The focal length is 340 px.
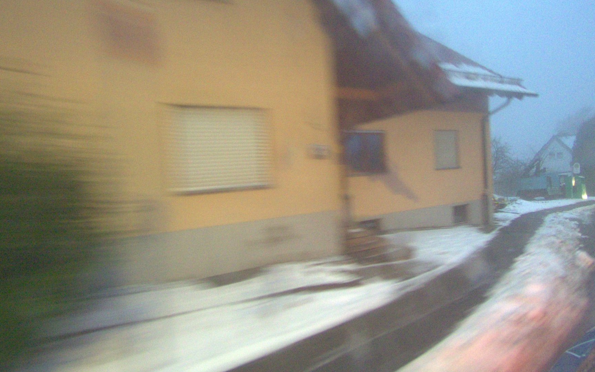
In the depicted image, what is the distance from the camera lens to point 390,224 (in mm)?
9946

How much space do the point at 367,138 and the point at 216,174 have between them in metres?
5.69

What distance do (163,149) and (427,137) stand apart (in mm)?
8457

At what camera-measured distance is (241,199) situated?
530 cm

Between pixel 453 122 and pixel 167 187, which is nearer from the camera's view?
pixel 167 187

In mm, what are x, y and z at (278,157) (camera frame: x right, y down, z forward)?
(-307, -449, 5582)

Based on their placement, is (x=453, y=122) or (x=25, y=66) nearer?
(x=25, y=66)

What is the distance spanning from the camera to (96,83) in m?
4.39

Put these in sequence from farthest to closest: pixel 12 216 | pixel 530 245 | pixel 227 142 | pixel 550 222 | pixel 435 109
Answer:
pixel 550 222, pixel 435 109, pixel 530 245, pixel 227 142, pixel 12 216

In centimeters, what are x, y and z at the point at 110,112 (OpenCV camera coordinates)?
(-245, -92, 448)

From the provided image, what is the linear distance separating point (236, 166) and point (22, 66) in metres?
2.83

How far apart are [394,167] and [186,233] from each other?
22.7 feet

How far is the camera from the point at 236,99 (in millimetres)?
5256

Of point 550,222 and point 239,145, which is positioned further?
point 550,222

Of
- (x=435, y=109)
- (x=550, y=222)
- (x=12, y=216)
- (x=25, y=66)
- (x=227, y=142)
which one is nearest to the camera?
(x=12, y=216)

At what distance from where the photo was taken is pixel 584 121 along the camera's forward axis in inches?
1532

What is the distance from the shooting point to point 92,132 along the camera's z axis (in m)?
4.40

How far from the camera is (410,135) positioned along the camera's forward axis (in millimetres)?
10355

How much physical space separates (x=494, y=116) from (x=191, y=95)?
10.8 meters

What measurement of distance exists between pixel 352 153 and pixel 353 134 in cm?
50

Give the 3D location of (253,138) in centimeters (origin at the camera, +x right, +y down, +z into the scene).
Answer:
(-70, -74, 548)

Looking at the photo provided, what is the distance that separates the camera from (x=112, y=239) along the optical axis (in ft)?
14.7

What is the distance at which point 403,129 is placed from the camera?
10.2 m
